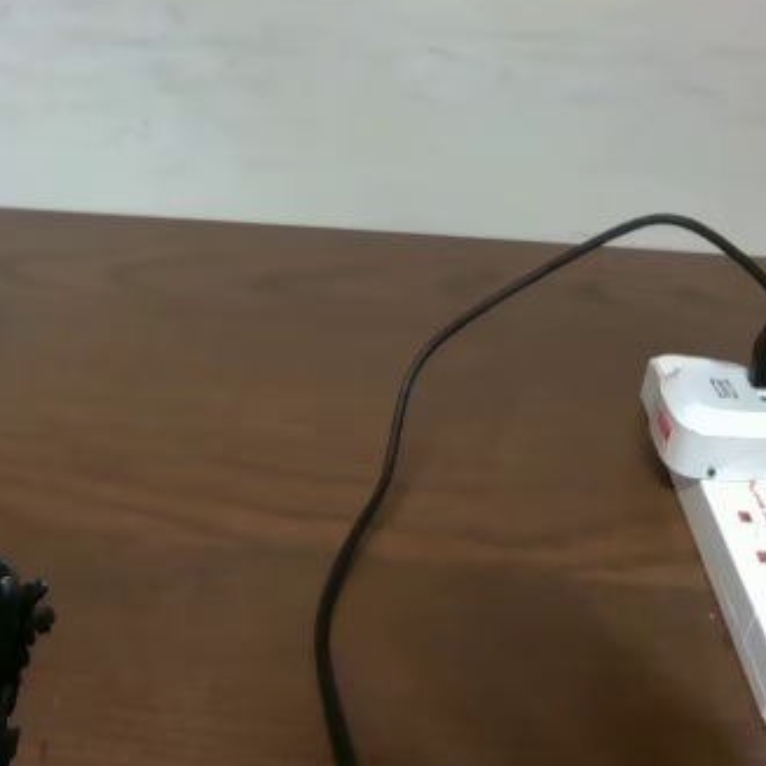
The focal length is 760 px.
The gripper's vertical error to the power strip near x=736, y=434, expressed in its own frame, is 94 millimeters down.
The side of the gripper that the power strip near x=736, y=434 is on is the right.
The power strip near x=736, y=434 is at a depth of 317 millimeters.
